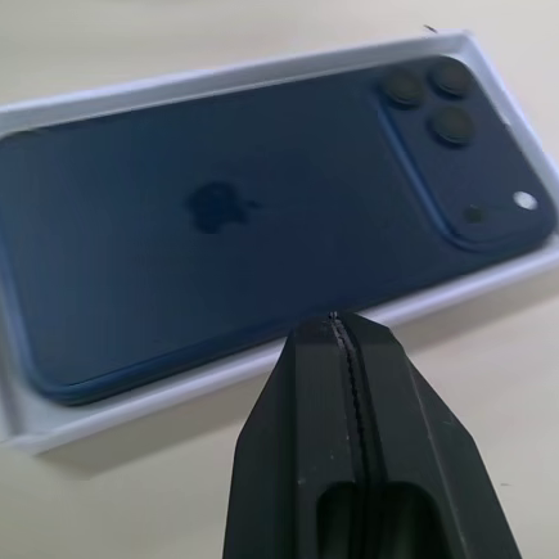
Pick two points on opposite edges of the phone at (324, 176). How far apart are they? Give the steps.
Real size ≈ 16.6 cm
Endpoints: (1, 284), (501, 118)
Apparent size = √((501 − 1)² + (284 − 118)²) = 527 px
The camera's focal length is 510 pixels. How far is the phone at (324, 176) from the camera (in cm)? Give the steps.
Depth = focal length × real size ÷ apparent size = 510 × 16.6 ÷ 527 = 16.1 cm
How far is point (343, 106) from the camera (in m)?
0.17
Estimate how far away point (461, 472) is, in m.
0.06
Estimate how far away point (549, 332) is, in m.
0.17
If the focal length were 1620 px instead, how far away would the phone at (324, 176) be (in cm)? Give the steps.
Depth = focal length × real size ÷ apparent size = 1620 × 16.6 ÷ 527 = 51.0 cm
